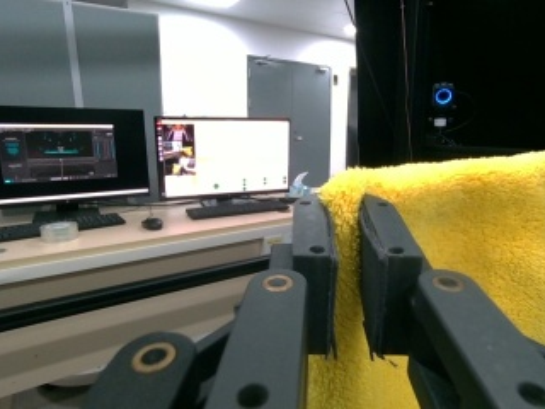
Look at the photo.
Using depth, how far is the point at (x=147, y=212) from the point at (x=208, y=133)? Give it in m. Reply in plain English.
Around 0.42 meters.
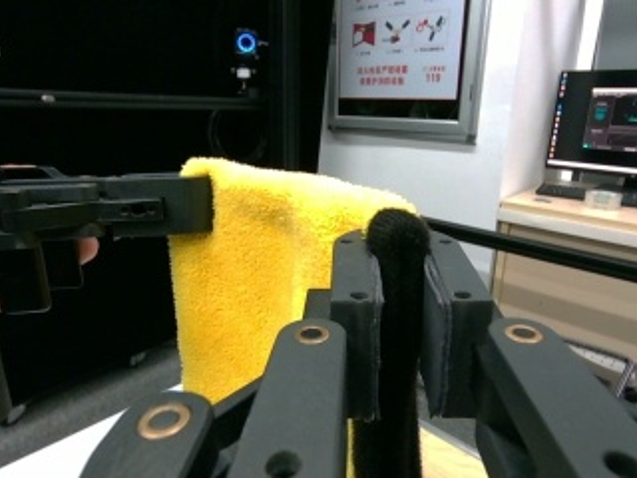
Using depth, how far is the point at (x=403, y=176) from the point at (x=347, y=72)? Give it in m. Reply in plain English.
Around 0.46 meters.
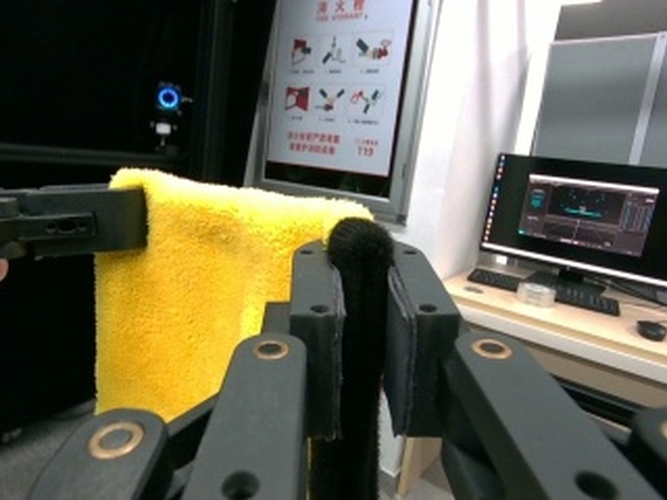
Using depth, how far is the point at (x=307, y=184) from the point at (x=32, y=280)? Give it in m. Reply in plain English.
Around 0.94 meters.
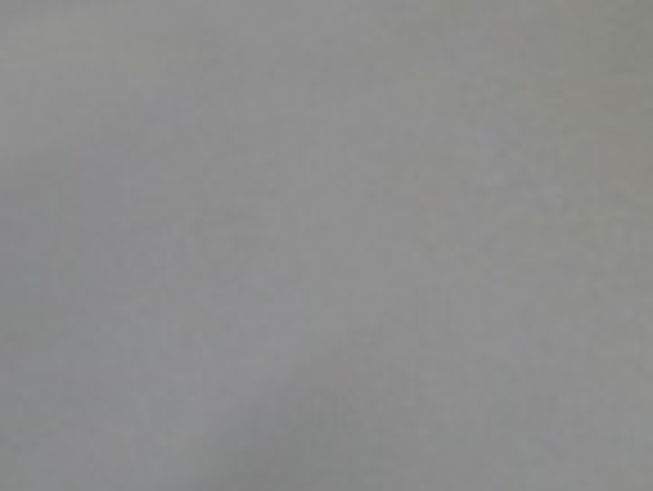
Using depth, how far is the point at (x=308, y=353) from the point at (x=380, y=173)? Give it in m. Reply in plain English.
Around 0.05 meters.
